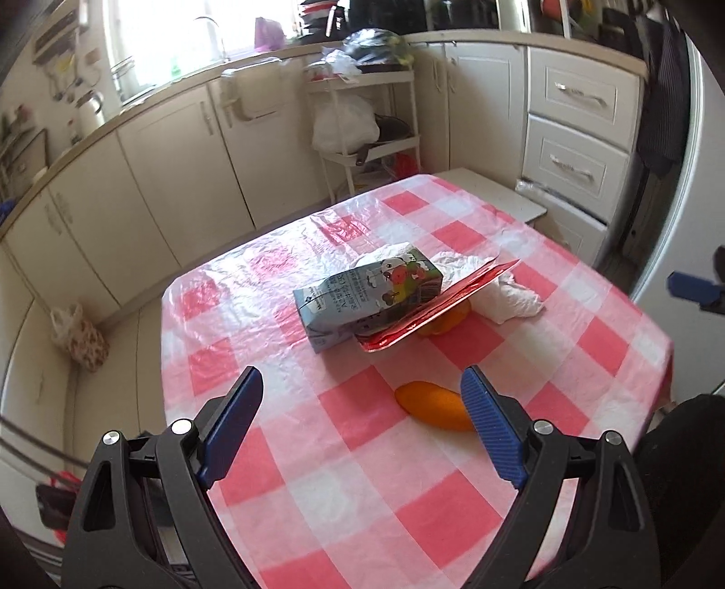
measured distance the orange peel at [431, 410] to the spot at pixel [283, 196]	43.0 in
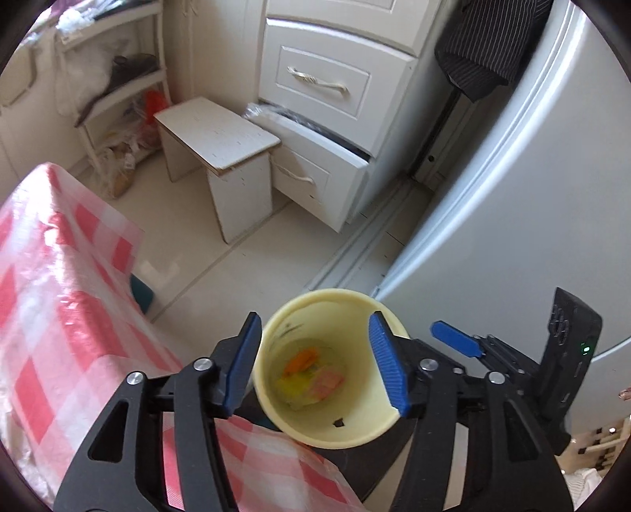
measured distance the orange peel at [301, 358] to the pale yellow bin at [378, 434]	10.1 in
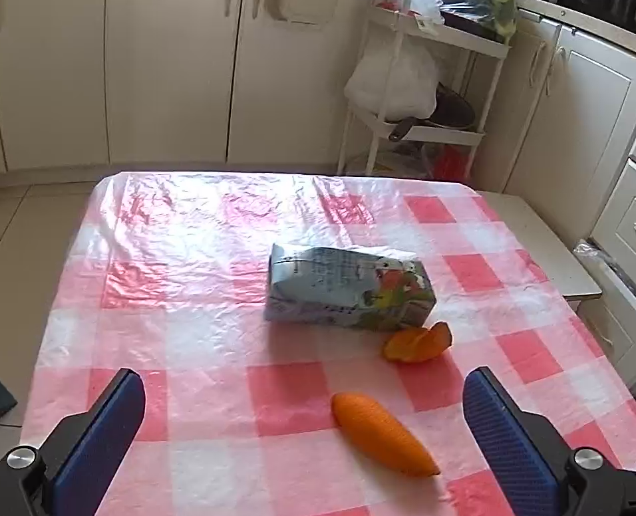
measured distance the carton at [348, 288] to the longer peel at [384, 431]	4.2 in
